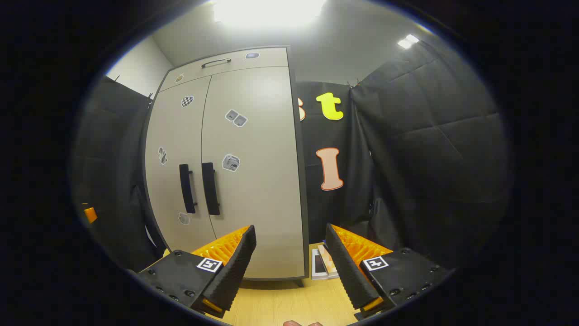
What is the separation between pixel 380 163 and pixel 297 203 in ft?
2.486

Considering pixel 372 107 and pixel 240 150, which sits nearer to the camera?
pixel 240 150

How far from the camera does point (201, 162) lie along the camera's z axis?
0.319m

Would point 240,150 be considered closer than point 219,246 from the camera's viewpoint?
No

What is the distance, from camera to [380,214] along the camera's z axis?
795 mm

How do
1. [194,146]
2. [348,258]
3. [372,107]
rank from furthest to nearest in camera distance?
[372,107], [194,146], [348,258]

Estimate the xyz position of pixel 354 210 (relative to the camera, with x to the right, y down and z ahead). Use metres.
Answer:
(0.464, 0.361, 0.937)

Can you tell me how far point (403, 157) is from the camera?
2.043 feet

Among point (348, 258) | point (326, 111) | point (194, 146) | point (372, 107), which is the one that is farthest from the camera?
point (326, 111)

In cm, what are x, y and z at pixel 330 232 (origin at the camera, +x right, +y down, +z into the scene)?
(4.0, 7.5, 12.8)

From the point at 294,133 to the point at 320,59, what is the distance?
1339 millimetres

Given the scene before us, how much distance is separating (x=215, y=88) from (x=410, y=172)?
941mm

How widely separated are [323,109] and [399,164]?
0.677 meters

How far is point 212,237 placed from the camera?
0.314 meters

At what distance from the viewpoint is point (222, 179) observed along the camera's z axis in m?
0.323

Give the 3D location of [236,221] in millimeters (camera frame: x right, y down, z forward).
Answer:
(-137, 157, 323)

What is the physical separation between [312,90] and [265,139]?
2.984ft

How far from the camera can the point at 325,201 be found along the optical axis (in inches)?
36.66

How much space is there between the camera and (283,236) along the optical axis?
1.093 feet

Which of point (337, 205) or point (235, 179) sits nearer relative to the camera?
point (235, 179)

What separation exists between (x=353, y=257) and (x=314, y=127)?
958mm

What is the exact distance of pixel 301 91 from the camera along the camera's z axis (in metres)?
0.965

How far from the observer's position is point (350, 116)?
100.6 cm
